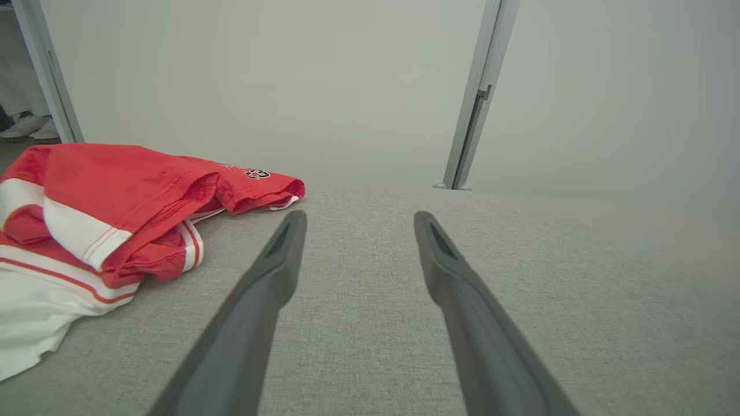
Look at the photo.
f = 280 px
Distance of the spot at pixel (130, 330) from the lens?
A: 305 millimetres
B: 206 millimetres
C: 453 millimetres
B
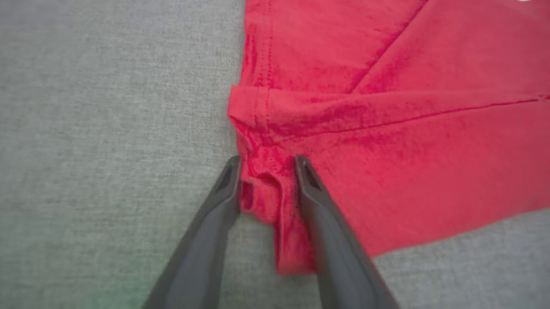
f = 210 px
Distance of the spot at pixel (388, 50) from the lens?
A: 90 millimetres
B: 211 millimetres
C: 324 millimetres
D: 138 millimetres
D
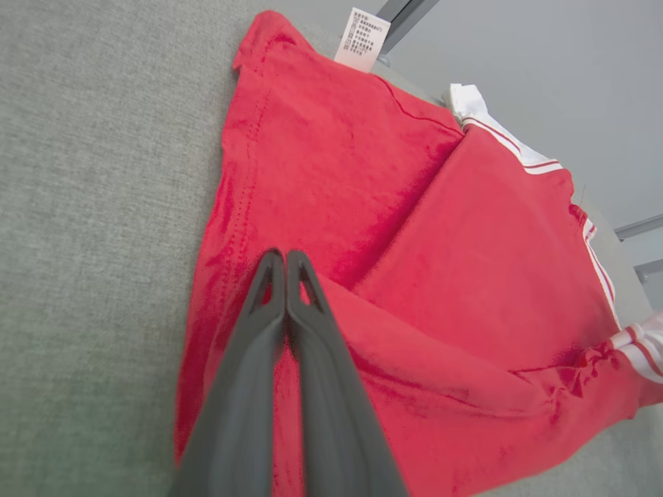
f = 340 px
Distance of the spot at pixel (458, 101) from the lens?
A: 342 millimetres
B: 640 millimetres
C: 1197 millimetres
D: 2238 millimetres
A
